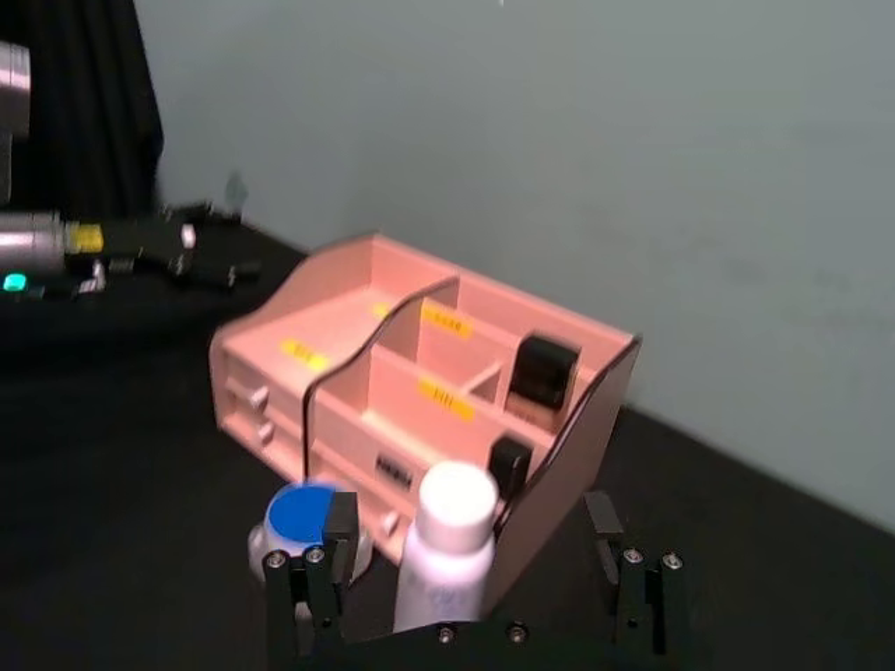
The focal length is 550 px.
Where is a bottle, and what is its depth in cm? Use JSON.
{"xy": [449, 545], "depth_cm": 24.5}
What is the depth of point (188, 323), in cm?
62.1
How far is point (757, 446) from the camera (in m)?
0.525
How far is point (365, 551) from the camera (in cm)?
35.5
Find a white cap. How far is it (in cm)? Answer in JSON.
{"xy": [457, 495], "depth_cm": 24.8}
